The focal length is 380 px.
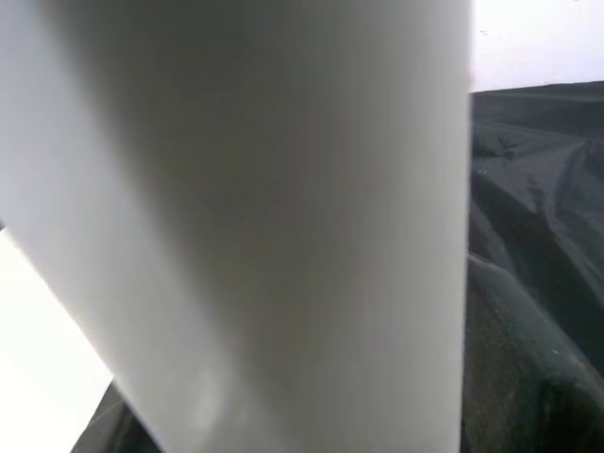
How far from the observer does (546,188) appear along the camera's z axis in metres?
0.277

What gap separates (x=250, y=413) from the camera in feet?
0.222

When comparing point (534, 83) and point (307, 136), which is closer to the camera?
point (307, 136)

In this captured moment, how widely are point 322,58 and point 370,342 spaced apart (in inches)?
1.79

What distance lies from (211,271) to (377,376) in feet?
0.109

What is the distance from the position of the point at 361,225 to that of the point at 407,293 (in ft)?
0.052

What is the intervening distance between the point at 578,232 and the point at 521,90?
0.276 metres

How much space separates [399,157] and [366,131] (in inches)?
0.42

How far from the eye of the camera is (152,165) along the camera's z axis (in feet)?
0.188

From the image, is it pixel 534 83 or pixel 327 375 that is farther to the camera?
pixel 534 83

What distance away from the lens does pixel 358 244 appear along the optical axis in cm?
6.2

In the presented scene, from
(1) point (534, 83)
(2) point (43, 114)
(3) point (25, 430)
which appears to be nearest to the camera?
(2) point (43, 114)

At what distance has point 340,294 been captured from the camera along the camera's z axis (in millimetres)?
63

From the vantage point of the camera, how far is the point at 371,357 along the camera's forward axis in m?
0.065

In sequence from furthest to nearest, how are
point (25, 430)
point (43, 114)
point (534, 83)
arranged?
point (534, 83) > point (25, 430) > point (43, 114)

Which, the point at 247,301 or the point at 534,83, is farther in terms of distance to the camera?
the point at 534,83

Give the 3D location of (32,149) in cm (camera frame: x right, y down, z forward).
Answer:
(-4.4, -1.2, 6.1)

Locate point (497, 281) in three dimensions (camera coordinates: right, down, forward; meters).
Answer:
(0.035, 0.010, 0.067)

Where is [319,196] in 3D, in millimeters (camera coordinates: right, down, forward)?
(3, -4, 58)

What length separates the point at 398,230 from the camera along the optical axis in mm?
65

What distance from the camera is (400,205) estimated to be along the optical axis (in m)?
0.064

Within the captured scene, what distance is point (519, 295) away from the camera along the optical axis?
6.4 cm

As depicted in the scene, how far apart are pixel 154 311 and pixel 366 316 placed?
38mm
